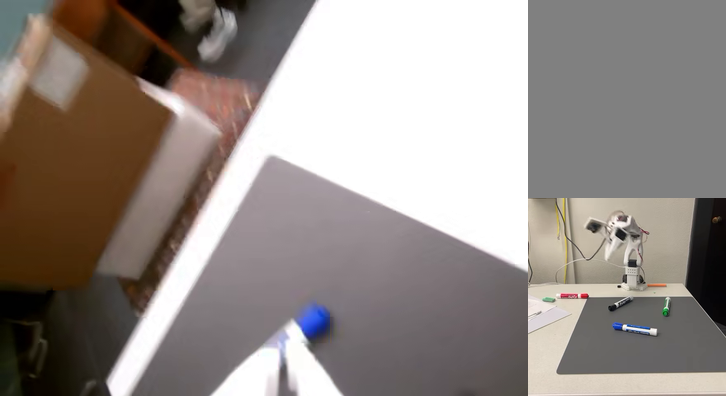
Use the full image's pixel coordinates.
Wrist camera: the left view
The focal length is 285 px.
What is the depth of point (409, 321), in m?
0.219
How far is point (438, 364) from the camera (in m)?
0.201
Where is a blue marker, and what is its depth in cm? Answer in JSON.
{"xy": [312, 320], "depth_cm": 25.1}
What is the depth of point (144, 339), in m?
0.396
